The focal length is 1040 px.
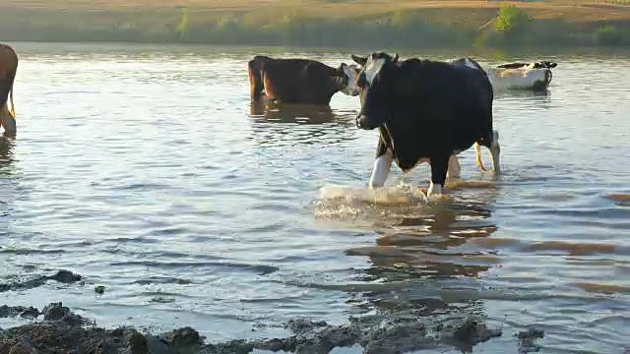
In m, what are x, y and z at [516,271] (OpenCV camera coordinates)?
(1.51, 0.71, 7.79)

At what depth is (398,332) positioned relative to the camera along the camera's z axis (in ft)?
19.8

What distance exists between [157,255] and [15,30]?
68.5 m

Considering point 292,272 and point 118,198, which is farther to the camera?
point 118,198

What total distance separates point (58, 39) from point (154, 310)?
65.9m

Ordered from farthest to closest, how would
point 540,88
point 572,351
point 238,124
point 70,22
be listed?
point 70,22 > point 540,88 > point 238,124 > point 572,351

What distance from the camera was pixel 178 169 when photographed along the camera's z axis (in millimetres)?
13258

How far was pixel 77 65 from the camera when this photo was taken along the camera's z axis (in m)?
38.6

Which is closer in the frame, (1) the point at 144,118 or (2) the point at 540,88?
(1) the point at 144,118

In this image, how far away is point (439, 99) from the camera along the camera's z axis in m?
10.6

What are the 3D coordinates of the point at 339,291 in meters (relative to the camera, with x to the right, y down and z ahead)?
(0.17, 0.80, 7.22)

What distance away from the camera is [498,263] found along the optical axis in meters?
8.10

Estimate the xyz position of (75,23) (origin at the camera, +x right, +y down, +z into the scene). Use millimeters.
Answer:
(-17691, -11370, 76812)

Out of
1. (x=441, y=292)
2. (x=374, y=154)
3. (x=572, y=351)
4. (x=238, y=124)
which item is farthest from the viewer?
(x=238, y=124)

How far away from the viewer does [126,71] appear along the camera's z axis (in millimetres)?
35406

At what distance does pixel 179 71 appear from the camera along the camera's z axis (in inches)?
1400

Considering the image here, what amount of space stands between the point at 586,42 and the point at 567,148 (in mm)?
47358

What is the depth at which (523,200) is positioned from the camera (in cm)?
1098

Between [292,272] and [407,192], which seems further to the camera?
[407,192]

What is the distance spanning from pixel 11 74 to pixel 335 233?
944cm

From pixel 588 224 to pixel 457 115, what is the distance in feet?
6.27

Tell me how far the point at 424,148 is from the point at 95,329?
17.5 ft

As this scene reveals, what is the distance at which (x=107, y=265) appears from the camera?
314 inches
